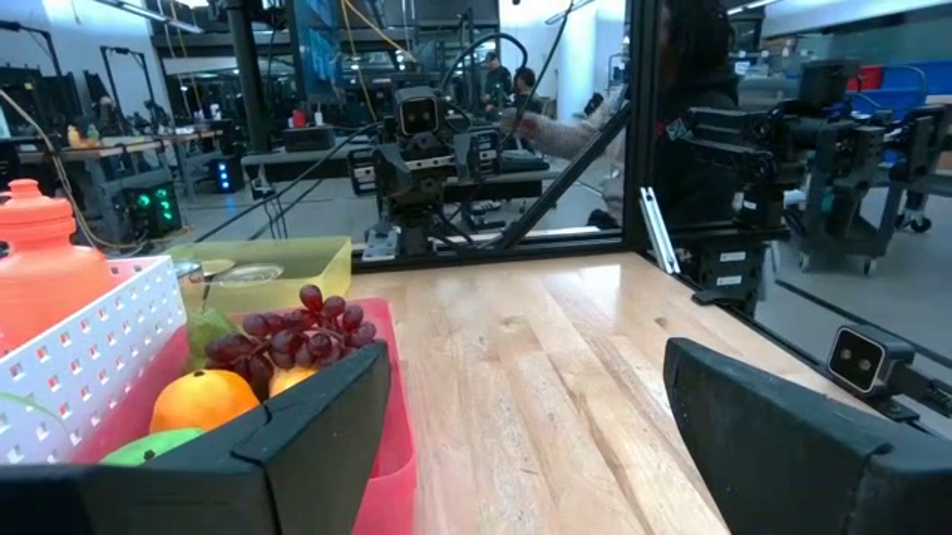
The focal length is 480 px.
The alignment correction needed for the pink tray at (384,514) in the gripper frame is 6.4 cm left and 16.4 cm down.
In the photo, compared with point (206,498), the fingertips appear higher.
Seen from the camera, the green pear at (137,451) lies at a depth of 25.8 cm.
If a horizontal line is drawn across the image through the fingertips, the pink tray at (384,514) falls below it.
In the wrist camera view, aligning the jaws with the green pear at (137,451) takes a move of 19.6 cm left and 12.3 cm down.
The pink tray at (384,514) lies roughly 20.7 cm from the fingertips.
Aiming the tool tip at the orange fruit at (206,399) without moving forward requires 19.1 cm left and 13.0 cm down.
